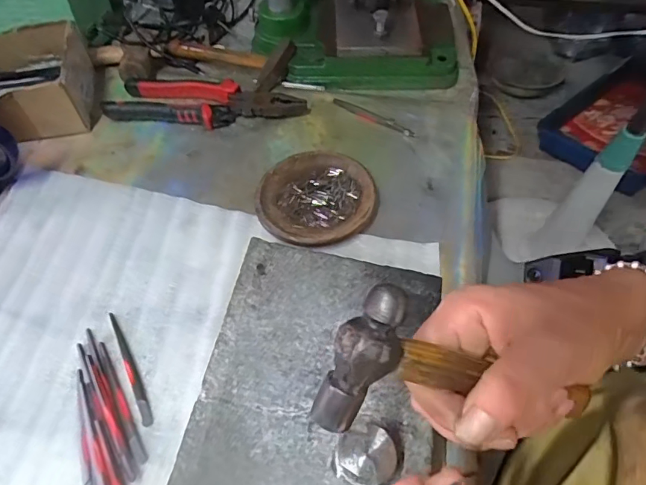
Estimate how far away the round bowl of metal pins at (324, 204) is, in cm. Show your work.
Edges: (255, 198), (379, 198)
True size parallel to the image plane: about 12.1 cm
Apparent size = 379 - 255 = 124 px
Focal length: about 470 px
Depth = focal length * true size / apparent size = 470 * 12.1 / 124 = 45.9 cm
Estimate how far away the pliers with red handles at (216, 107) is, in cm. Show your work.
Edges: (100, 104), (307, 103)
True size parallel to the image plane: about 23.7 cm
Apparent size = sqrt((307 - 100)^2 + (104 - 103)^2) = 207 px
Depth = focal length * true size / apparent size = 470 * 23.7 / 207 = 53.8 cm
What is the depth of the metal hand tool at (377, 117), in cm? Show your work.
Edges: (332, 100), (414, 133)
True size parallel to the image plane: about 10.0 cm
Apparent size = sqrt((414 - 332)^2 + (133 - 100)^2) = 88 px
Depth = focal length * true size / apparent size = 470 * 10.0 / 88 = 53.4 cm
